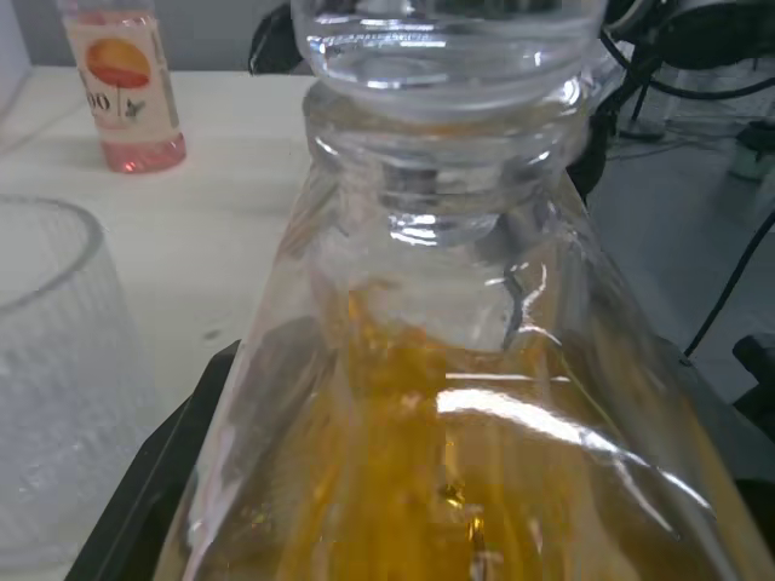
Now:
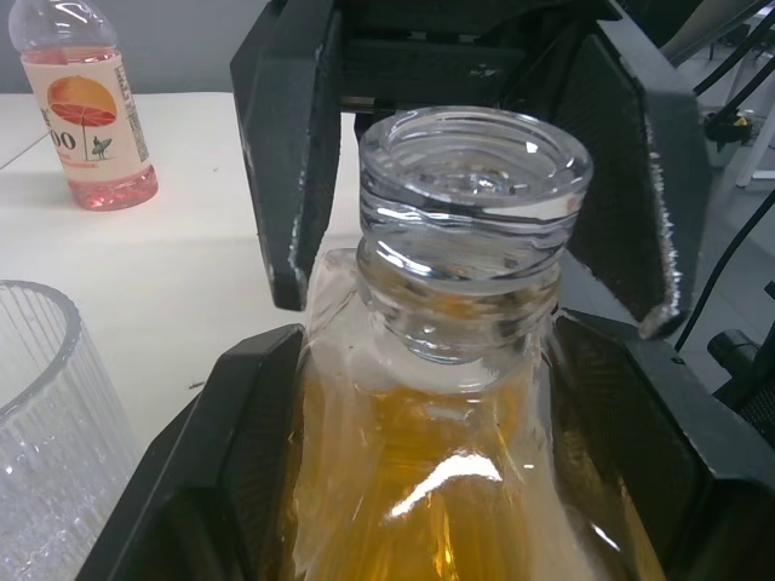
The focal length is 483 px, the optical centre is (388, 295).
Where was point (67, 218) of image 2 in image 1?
[98, 179]
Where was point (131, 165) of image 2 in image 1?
[162, 129]
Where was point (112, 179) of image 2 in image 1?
[142, 142]
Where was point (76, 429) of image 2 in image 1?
[93, 340]
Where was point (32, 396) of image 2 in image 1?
[51, 295]
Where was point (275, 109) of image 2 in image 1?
out of view
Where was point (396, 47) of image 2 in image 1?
out of view
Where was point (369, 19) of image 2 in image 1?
out of view
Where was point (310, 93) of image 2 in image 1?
out of view
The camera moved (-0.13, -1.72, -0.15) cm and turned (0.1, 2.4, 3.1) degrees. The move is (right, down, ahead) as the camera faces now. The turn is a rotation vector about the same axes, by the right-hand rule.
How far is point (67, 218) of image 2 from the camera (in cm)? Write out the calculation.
In image 1: (98, 179)
Lens distortion: small
Without the rotation = (98, 179) rotated by (-0.1, -2.4, -3.1) degrees = (64, 194)
Shift in y = 194 − 218 = -24 px
Pixels from centre = 194 − 295 = -101 px
Depth = (focal length × move down − pixels from centre × move ahead) ÷ shift = (483 × (-1.72) − (-101) × (-0.15)) ÷ (-24) = (-830.76 − 15.15) ÷ (-24) = -845.91 ÷ (-24) = 35.2 cm
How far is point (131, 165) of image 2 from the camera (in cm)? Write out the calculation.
In image 1: (162, 129)
Lens distortion: small
Without the rotation = (162, 129) rotated by (-0.1, -2.4, -3.1) degrees = (128, 140)
Shift in y = 140 − 165 = -25 px
Pixels from centre = 140 − 295 = -155 px
Depth = (focal length × move down − pixels from centre × move ahead) ÷ shift = (483 × (-1.72) − (-155) × (-0.15)) ÷ (-25) = (-830.76 − 23.25) ÷ (-25) = -854.01 ÷ (-25) = 34.2 cm
